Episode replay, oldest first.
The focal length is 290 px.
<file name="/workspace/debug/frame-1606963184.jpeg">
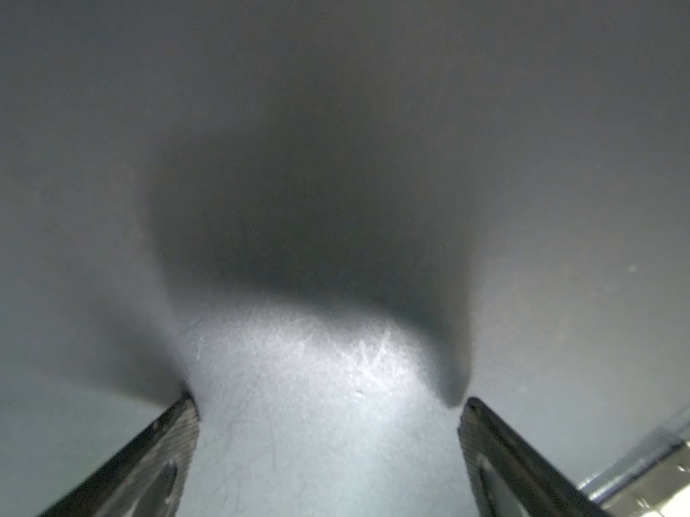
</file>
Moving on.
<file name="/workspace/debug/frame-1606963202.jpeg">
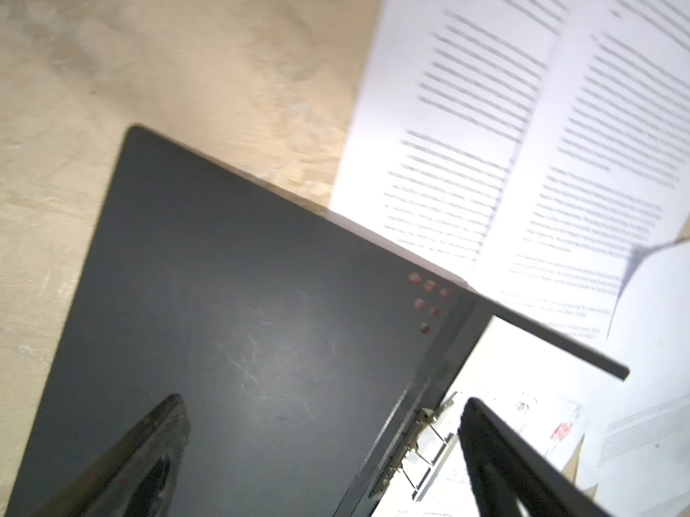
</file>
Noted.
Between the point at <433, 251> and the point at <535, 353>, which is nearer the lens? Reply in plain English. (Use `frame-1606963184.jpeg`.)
Of the point at <535, 353> and the point at <433, 251>, the one in front from the camera's view is the point at <433, 251>.
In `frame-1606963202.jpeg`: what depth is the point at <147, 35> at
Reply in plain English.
The depth of the point at <147, 35> is 13.6 cm.
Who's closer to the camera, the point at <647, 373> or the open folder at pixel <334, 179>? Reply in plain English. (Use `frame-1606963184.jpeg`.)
Looking at the point at <647, 373> and the open folder at pixel <334, 179>, what sits nearer the lens is the open folder at pixel <334, 179>.
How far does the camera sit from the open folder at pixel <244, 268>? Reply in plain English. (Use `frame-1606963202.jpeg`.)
The open folder at pixel <244, 268> has a depth from the camera of 18.2 cm.
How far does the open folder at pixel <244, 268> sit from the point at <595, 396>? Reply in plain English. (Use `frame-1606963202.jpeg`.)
Measured in 3D, the distance from the point at <595, 396> to the open folder at pixel <244, 268> is 38.2 cm.
